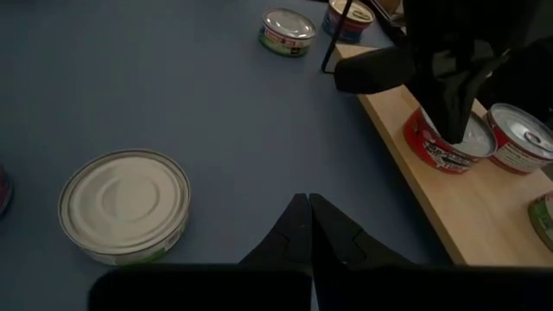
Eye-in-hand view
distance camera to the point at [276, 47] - 415 mm
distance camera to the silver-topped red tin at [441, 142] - 268 mm
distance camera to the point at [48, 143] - 246 mm
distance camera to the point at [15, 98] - 266 mm
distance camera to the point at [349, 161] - 325 mm
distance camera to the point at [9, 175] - 221 mm
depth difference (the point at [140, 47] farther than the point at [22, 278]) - 174 mm
